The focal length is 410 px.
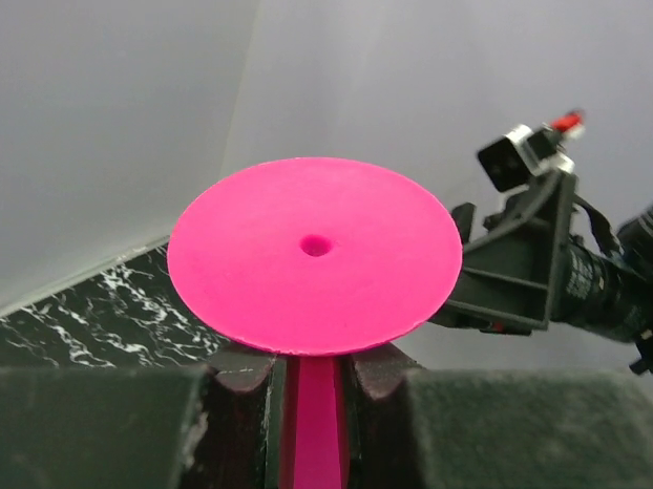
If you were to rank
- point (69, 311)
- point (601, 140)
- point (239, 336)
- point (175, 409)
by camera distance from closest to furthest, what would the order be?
point (175, 409) → point (239, 336) → point (601, 140) → point (69, 311)

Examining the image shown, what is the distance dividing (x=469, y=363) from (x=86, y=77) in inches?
31.18

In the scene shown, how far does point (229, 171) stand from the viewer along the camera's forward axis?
928mm

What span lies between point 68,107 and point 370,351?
653 mm

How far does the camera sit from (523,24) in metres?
0.527

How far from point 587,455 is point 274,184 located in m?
0.109

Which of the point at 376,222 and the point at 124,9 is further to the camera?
the point at 124,9

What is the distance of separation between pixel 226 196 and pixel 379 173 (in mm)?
48

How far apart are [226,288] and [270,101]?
763 mm

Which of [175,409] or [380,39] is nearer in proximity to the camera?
[175,409]

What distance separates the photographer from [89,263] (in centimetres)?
75.1

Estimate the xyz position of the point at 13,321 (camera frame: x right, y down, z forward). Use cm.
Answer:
(-48.6, 12.0, 62.3)

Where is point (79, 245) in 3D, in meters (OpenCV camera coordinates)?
(-0.438, 0.001, 0.718)

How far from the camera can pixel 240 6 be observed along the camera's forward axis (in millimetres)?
715

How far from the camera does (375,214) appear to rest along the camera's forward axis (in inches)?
4.59

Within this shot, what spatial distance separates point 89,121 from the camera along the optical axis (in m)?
0.613

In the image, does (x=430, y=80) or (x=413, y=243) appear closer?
(x=413, y=243)

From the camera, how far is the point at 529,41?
530mm

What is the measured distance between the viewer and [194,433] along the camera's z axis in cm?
3.8

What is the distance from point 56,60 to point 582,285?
0.643 meters

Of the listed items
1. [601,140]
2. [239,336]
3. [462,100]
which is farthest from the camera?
[462,100]

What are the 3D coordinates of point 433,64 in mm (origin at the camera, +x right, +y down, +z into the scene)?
(157, -266, 606)

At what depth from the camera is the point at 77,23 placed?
526mm
